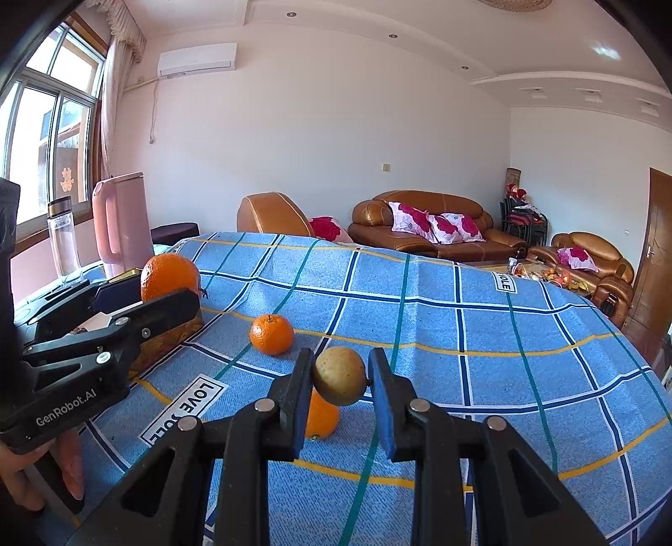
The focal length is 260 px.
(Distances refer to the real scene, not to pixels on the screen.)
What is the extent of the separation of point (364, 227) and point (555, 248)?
254.0 centimetres

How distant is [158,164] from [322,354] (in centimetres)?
273.7

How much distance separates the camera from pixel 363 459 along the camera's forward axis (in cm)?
15.3

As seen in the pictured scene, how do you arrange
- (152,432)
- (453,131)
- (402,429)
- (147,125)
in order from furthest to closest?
1. (453,131)
2. (147,125)
3. (152,432)
4. (402,429)

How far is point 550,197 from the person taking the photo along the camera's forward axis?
274.8 centimetres

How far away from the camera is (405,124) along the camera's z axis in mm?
2544

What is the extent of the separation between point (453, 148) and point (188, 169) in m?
3.216

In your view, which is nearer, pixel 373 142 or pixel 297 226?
pixel 297 226

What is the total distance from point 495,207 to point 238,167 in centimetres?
377.3

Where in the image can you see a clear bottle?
(63,234)

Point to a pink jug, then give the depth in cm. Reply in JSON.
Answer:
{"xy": [122, 222], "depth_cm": 37.0}

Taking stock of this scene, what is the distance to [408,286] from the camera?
34.2cm

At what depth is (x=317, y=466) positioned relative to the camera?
14.6 cm

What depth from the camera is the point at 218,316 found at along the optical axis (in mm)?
321

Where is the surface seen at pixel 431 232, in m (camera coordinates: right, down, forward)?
(0.907, -0.550, 2.365)

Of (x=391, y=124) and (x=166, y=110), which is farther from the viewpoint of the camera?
(x=391, y=124)

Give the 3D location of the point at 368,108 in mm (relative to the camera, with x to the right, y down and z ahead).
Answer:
(322, -1993, 2335)

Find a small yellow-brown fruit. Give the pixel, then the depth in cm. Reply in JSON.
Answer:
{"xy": [339, 374], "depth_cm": 10.2}

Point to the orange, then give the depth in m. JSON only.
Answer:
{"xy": [167, 273], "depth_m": 0.122}

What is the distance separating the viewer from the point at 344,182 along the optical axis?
260.8 cm

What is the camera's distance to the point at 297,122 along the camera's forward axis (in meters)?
2.173
